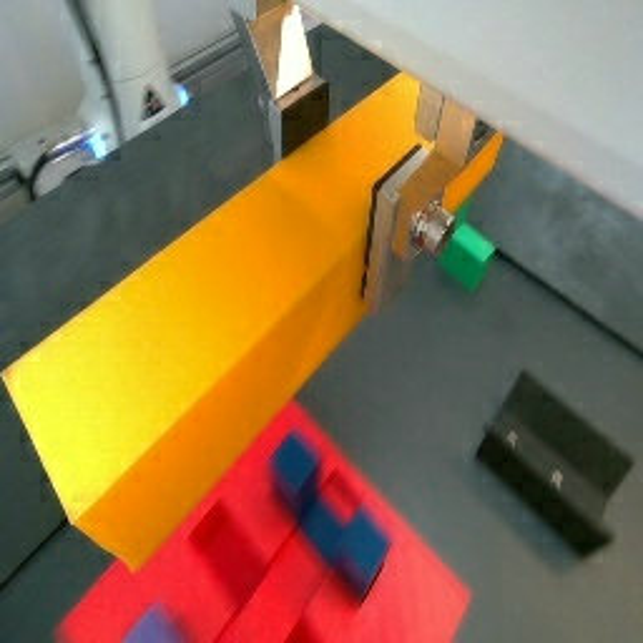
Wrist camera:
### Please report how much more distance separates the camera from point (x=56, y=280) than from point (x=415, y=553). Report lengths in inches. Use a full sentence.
The additional distance from the camera to point (x=56, y=280), beyond point (x=415, y=553), is 2.0 inches.

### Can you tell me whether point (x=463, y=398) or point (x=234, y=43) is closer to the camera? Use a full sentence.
When point (x=463, y=398) and point (x=234, y=43) are compared by distance to the camera, the closer is point (x=463, y=398).

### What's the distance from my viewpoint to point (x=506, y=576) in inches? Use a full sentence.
The distance from the camera to point (x=506, y=576) is 14.6 inches.

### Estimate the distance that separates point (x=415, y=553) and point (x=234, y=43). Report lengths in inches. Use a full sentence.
A string stretched from point (x=415, y=553) to point (x=234, y=43) would measure 35.7 inches.

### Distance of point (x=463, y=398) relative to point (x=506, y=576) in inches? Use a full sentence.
Point (x=506, y=576) and point (x=463, y=398) sit about 5.8 inches from each other.

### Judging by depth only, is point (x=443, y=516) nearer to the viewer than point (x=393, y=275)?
No

